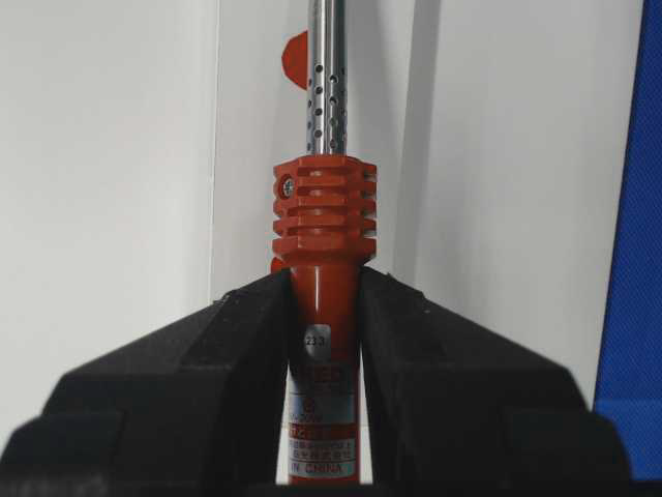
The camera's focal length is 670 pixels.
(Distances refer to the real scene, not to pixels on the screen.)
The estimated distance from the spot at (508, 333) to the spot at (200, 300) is 11 cm.
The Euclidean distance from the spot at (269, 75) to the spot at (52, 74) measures 7 cm.
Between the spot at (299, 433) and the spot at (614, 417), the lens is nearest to the spot at (299, 433).
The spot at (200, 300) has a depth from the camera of 22 cm.
